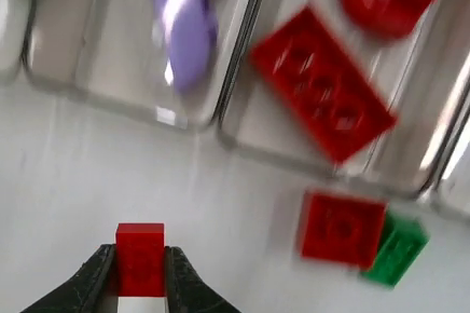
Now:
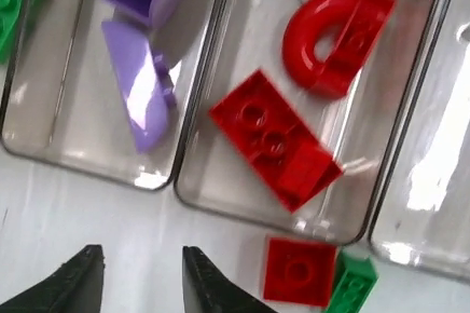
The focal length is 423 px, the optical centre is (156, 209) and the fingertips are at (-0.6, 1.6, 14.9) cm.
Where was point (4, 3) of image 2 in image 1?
out of view
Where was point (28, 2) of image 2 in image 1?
out of view
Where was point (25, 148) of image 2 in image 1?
[48, 84]
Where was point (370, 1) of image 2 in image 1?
out of view
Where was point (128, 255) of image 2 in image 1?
[157, 204]
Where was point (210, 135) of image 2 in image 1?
[252, 76]
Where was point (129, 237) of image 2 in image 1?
[159, 184]
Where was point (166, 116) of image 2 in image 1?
[207, 52]
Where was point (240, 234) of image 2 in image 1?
[281, 185]
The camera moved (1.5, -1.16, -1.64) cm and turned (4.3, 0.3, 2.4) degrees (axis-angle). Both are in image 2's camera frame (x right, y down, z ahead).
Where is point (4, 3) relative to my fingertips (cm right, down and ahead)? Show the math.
Same point in image 1: out of view, so can't triangulate
Depth ≈ 22.2 cm
Right of the camera = (x − centre x) × depth ÷ focal length = (4 − 156) × 22.2 ÷ 423 = -8.0 cm
Down from the camera = (y − centre y) × depth ÷ focal length = (3 − 209) × 22.2 ÷ 423 = -10.8 cm
From the fingertips = (right, down, depth) − fingertips = (-8.0, -10.8, 22.2) − (-0.6, 1.6, 14.9) = (-7.4, -12.4, 7.3) cm
Between the fingers? no
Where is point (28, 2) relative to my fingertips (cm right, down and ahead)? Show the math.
Same point in image 1: out of view, so can't triangulate
Depth ≈ 22.4 cm
Right of the camera = (x − centre x) × depth ÷ focal length = (28 − 156) × 22.4 ÷ 423 = -6.8 cm
Down from the camera = (y − centre y) × depth ÷ focal length = (2 − 209) × 22.4 ÷ 423 = -11.0 cm
From the fingertips = (right, down, depth) − fingertips = (-6.8, -11.0, 22.4) − (-0.6, 1.6, 14.9) = (-6.2, -12.6, 7.5) cm
Between the fingers? no
